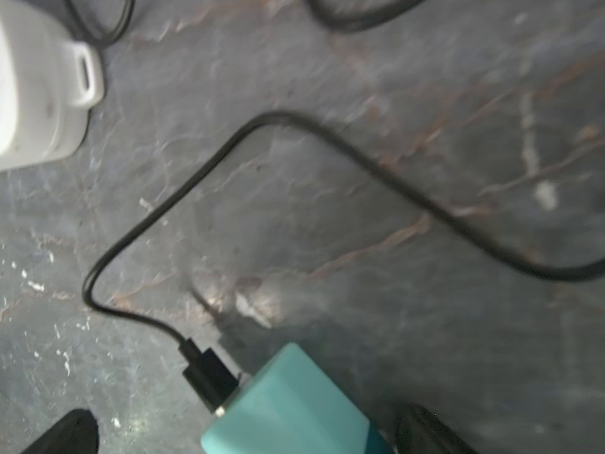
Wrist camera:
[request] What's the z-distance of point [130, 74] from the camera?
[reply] 10.8 centimeters.
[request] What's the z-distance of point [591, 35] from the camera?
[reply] 7.8 centimeters.
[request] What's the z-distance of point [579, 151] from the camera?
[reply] 8.1 centimeters.
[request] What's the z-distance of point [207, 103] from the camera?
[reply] 10.2 centimeters.
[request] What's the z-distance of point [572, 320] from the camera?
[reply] 8.7 centimeters.
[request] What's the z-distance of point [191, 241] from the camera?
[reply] 11.3 centimeters.
